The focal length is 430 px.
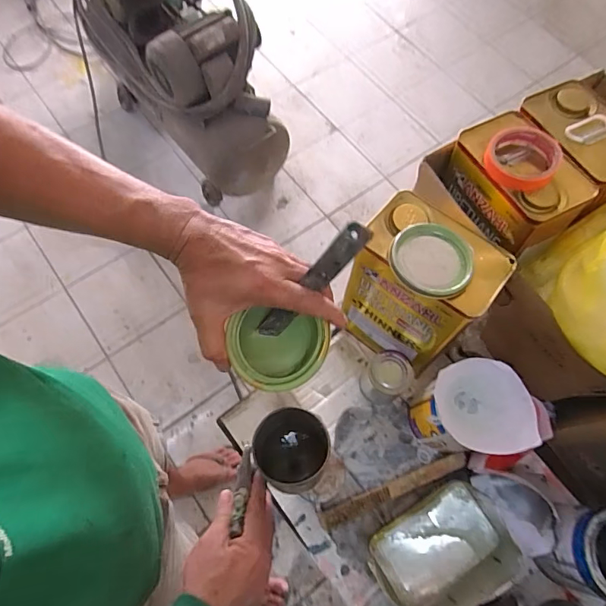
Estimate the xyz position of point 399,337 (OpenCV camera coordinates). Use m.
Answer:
(0.135, 0.048, 0.605)

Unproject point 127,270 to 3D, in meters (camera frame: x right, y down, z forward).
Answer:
(-0.613, -0.113, 1.522)

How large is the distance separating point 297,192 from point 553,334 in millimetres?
1285

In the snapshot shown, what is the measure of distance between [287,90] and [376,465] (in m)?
1.730

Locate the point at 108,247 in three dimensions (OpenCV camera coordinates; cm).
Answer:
(-69.9, -20.0, 156.1)

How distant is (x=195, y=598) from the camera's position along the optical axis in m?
0.400

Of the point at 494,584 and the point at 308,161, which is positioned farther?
the point at 308,161

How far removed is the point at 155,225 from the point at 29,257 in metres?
1.483

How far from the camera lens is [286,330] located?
0.473 m

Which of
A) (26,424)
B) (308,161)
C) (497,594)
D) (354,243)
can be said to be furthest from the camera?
(308,161)

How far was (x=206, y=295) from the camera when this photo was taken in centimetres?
38.1

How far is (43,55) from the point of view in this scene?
2061mm

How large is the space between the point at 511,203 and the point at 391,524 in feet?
1.491

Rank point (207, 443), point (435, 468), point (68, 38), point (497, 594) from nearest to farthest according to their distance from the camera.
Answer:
point (497, 594) < point (435, 468) < point (207, 443) < point (68, 38)

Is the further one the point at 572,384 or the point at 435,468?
the point at 435,468

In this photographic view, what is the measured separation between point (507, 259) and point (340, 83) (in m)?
1.691

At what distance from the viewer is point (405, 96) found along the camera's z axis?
6.214 feet

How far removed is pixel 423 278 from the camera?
483 mm

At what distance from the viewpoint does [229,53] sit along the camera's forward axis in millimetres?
1181

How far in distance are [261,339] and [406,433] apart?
322 mm

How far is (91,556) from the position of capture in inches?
10.99

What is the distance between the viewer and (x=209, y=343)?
37.9 centimetres

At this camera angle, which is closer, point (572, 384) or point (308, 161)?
point (572, 384)
